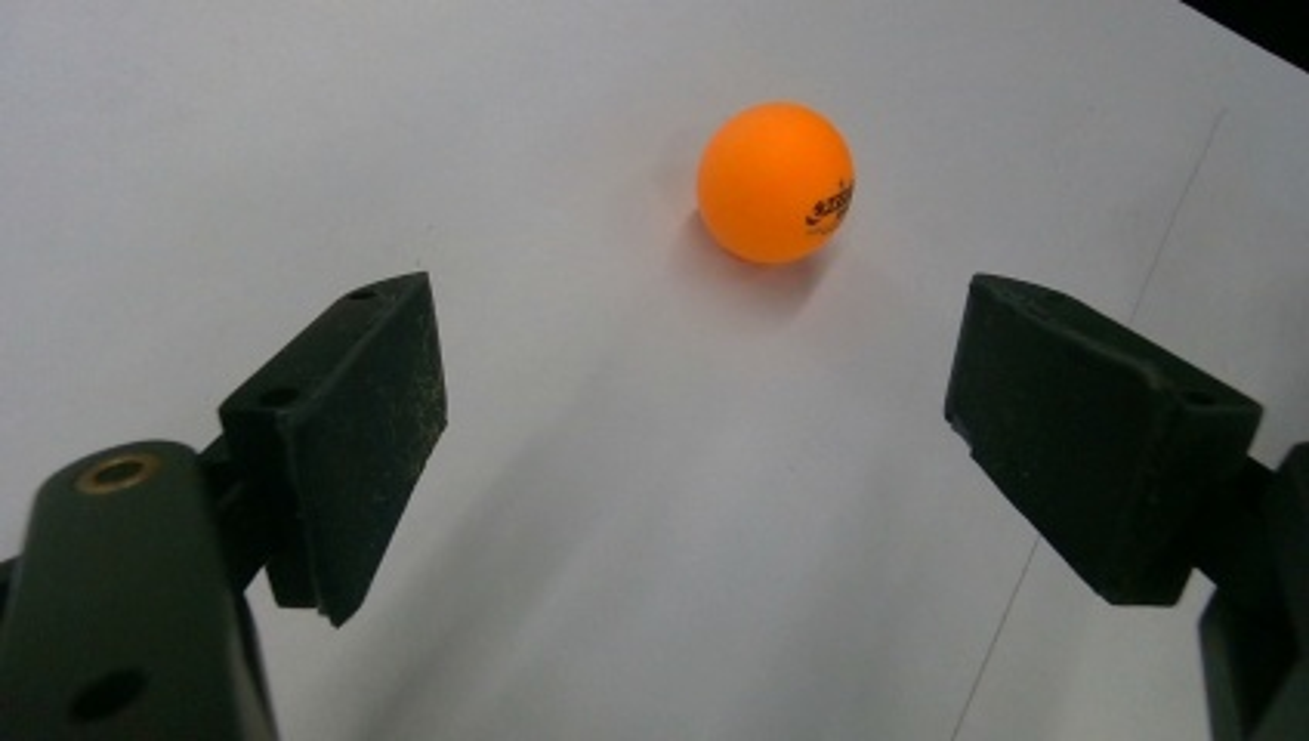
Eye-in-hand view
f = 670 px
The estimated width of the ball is 3.8cm.
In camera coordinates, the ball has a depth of 15.6cm.
